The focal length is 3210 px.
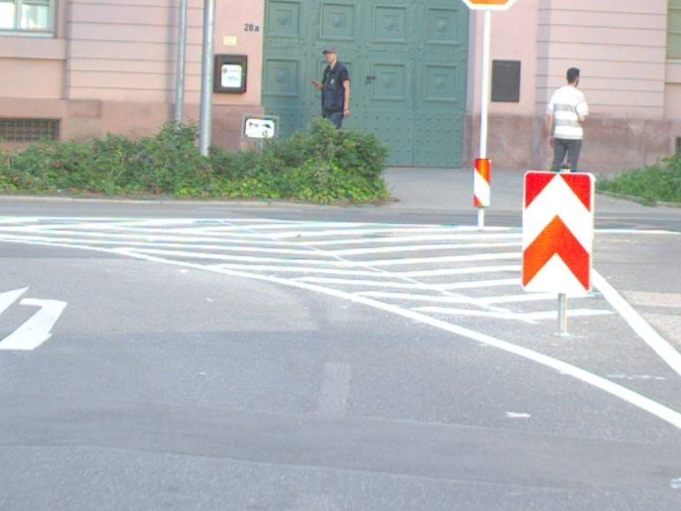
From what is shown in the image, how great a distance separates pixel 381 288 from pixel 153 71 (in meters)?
22.8

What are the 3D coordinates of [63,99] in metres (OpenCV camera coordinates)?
(-3.98, -2.22, 46.09)

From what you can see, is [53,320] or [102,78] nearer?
[53,320]

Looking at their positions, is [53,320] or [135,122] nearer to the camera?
[53,320]

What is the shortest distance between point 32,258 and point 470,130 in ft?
76.0

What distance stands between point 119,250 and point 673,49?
22888 millimetres

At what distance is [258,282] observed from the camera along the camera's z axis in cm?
2492

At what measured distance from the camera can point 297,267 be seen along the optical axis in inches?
1040

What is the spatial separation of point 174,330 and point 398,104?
28.7m

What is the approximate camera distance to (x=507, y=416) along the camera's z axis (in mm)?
15407

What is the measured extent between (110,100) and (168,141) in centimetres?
389

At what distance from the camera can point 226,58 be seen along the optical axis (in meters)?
47.1

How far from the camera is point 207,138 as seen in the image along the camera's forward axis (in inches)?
1672

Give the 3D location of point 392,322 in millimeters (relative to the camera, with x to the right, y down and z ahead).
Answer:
(343, 433, 21057)

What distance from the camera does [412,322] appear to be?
2085 cm

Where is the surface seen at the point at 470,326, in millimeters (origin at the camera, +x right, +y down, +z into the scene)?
(842, 457, 20818)

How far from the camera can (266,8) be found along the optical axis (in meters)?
47.7

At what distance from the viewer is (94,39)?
153 feet

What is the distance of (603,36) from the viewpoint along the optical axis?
49.3 metres

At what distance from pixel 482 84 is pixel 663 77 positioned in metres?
2.87
